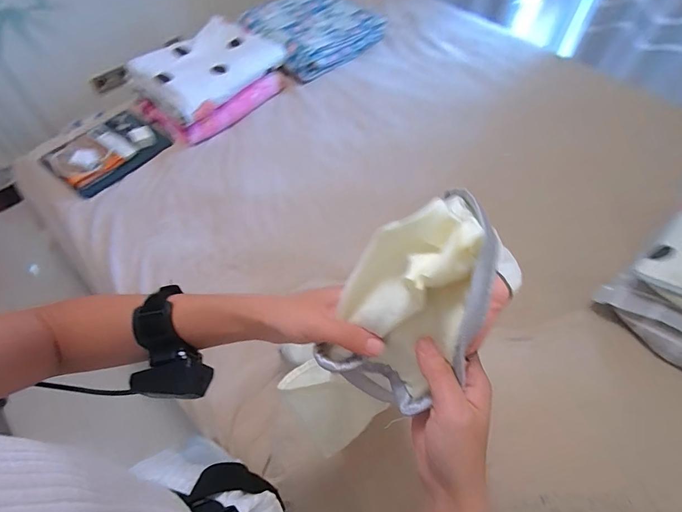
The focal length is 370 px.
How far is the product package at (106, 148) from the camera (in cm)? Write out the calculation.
Endpoints: (60, 180), (151, 123)
True size ≈ 33.9 cm
Apparent size = √((151 - 60)² + (180 - 123)²) = 107 px
Distance from the camera = focal length × true size / apparent size = 370 × 33.9 / 107 = 117.2 cm
